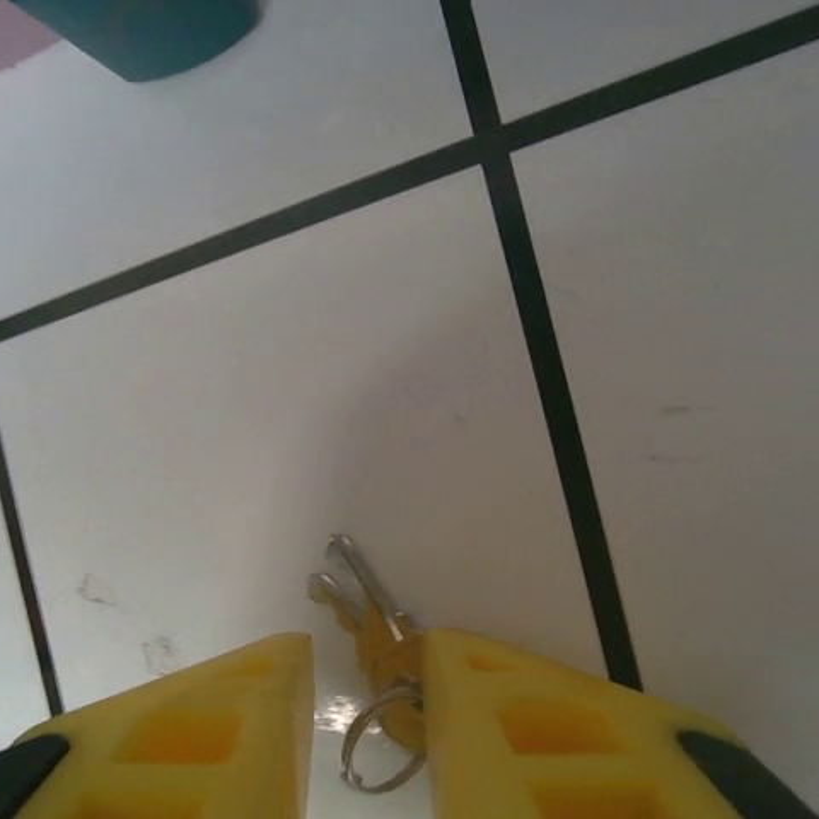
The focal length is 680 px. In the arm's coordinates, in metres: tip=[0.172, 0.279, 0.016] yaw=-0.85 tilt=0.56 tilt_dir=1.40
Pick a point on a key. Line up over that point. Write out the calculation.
Key: pixel (359, 598)
Going straight down, the gripper lands at: (387, 645)
Error right in the picture ≈ -0.005 m
Error up in the picture ≈ 0.007 m
Picture right, in the arm's axes = (cos(yaw), sin(yaw)) = (cos(-0.85), sin(-0.85)) = (0.660, -0.751)
Picture up, in the arm's axes = (-sin(yaw), cos(yaw)) = (0.751, 0.660)
Move = error right × picture right + error up × picture up = -0.005 × (0.660, -0.751) + 0.007 × (0.751, 0.660) = (0.002, 0.008) m
New position = tip + move = (0.172, 0.279) + (0.002, 0.008) = (0.174, 0.287) m
Length of the move = √(0.002² + 0.008²) = 0.008 m
Lined up to begin with (within 0.02 m)? 0.008 < 0.02, so yes
